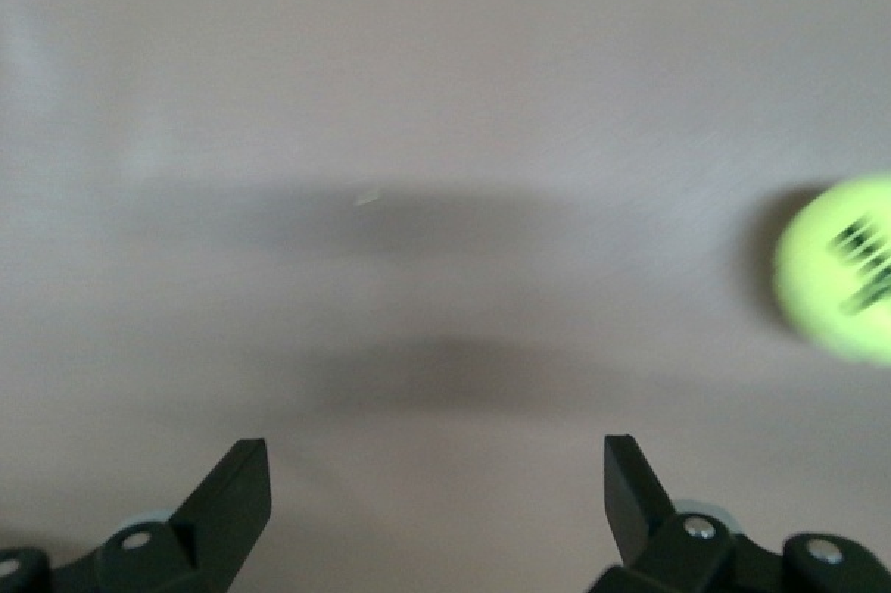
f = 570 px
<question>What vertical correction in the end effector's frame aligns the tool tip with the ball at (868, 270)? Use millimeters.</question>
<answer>Move the gripper 45mm up.</answer>
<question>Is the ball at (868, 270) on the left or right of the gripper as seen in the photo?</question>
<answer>Easy: right.</answer>
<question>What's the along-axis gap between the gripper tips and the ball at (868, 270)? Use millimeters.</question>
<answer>Approx. 42mm.</answer>
